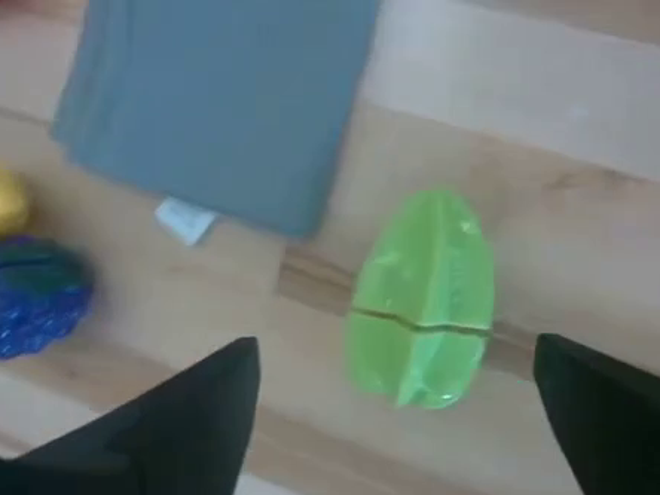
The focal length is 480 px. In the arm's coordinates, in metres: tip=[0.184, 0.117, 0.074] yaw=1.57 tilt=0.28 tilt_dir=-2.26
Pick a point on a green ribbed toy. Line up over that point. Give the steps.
Green ribbed toy: pixel (418, 324)
Going straight down, the gripper lands at: (420, 295)
Error right in the image ≈ -0.001 m
Error up in the image ≈ -0.009 m
Image right, in the arm's axes = (cos(yaw), sin(yaw)) = (cos(1.57), sin(1.57)) = (0.001, 1.000)
Image up, in the arm's axes = (-sin(yaw), cos(yaw)) = (-1.000, 0.001)
Move = error right * image right + error up * image up = -0.001 * (0.001, 1.000) + (-0.009) * (-1.000, 0.001) = (0.009, -0.001) m
New position = tip + move = (0.184, 0.117) + (0.009, -0.001) = (0.193, 0.116) m
Length of the move = sqrt(0.009^2 + (-0.001)^2) = 0.009 m
Lined up to begin with (within 0.02 m)? 0.009 < 0.02, so yes
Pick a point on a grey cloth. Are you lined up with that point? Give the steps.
Grey cloth: pixel (207, 103)
Going straight down, the gripper lands at: (420, 295)
Error right in the image ≈ -0.089 m
Error up in the image ≈ 0.069 m
Image right, in the arm's axes = (cos(yaw), sin(yaw)) = (cos(1.57), sin(1.57)) = (0.001, 1.000)
Image up, in the arm's axes = (-sin(yaw), cos(yaw)) = (-1.000, 0.001)
Move = error right * image right + error up * image up = -0.089 * (0.001, 1.000) + 0.069 * (-1.000, 0.001) = (-0.069, -0.089) m
New position = tip + move = (0.184, 0.117) + (-0.069, -0.089) = (0.115, 0.028) m
Length of the move = sqrt((-0.069)^2 + (-0.089)^2) = 0.113 m
Lined up (within 0.02 m)? 0.113 >= 0.02, so no
